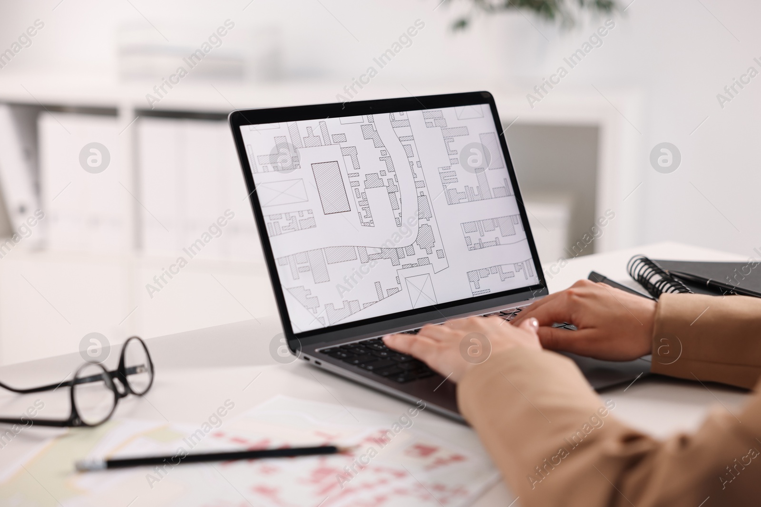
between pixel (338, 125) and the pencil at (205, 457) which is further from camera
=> pixel (338, 125)
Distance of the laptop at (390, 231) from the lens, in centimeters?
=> 98.2
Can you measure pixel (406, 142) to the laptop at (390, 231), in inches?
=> 3.8
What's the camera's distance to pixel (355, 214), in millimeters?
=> 966
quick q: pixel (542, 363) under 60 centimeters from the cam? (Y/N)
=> N
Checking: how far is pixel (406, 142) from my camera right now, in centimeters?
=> 101.7
